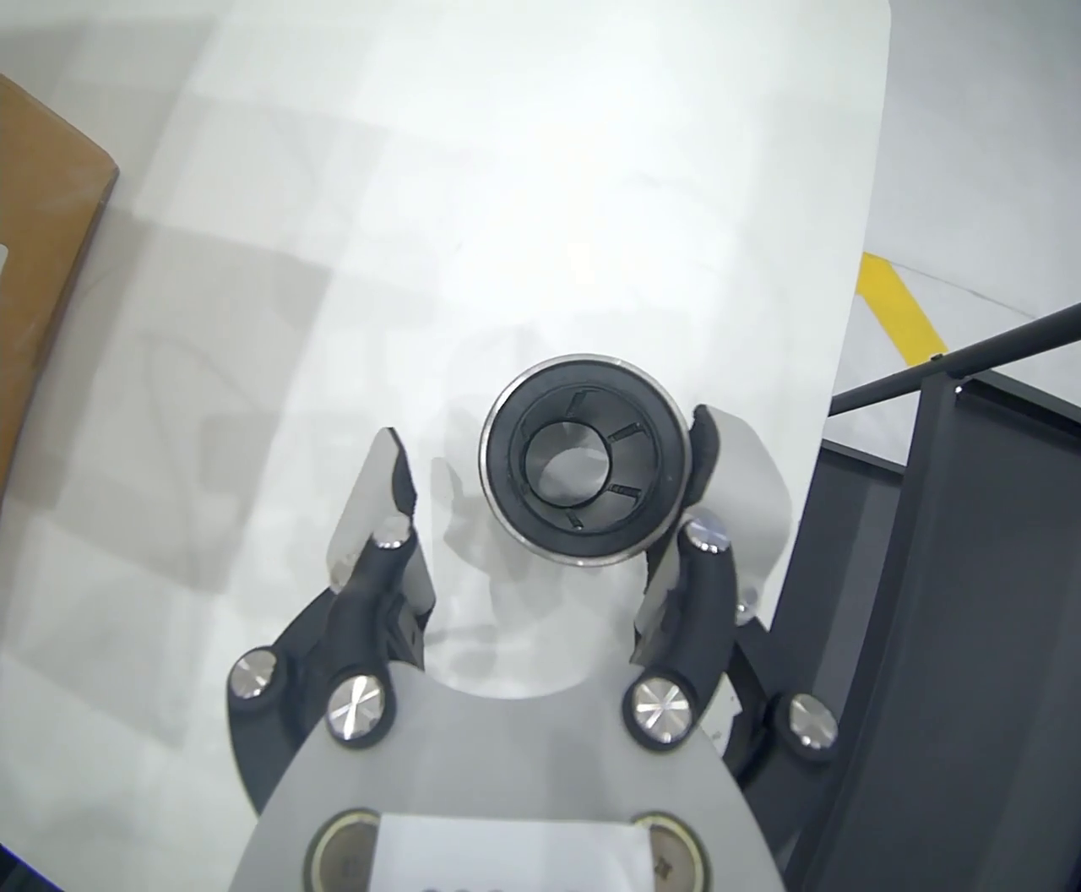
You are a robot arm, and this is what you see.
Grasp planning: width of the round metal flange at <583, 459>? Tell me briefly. Edge to edge, the round metal flange at <583, 459> spans 5.0 cm.
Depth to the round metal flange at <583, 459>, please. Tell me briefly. The camera is separated from the round metal flange at <583, 459> by 15.7 cm.
